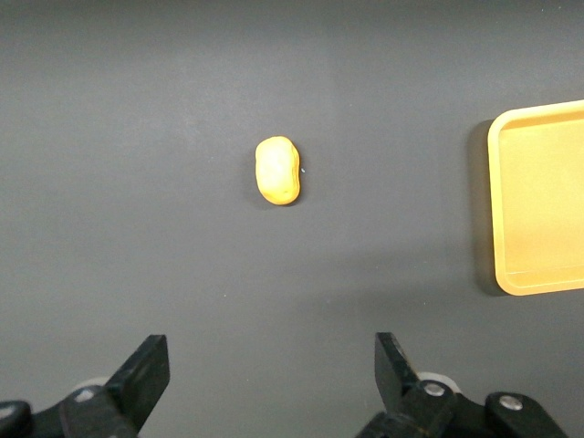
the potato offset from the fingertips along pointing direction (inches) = 13
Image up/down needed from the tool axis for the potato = up
